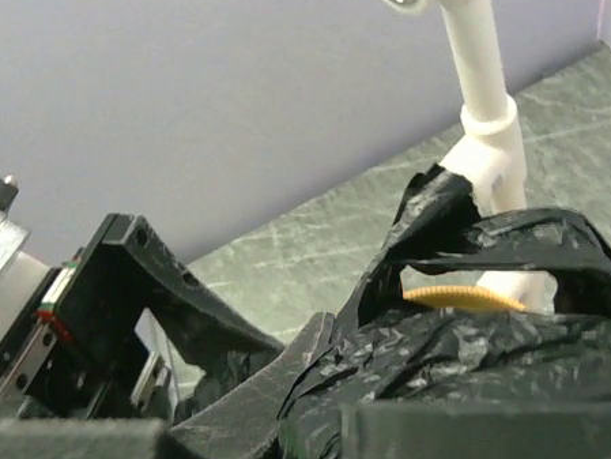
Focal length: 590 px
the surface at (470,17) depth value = 29 centimeters
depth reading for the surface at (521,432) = 3 centimeters
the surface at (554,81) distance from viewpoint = 78 centimeters
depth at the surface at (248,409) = 8 centimeters
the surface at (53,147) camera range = 68 centimeters
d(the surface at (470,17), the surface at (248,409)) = 26 centimeters
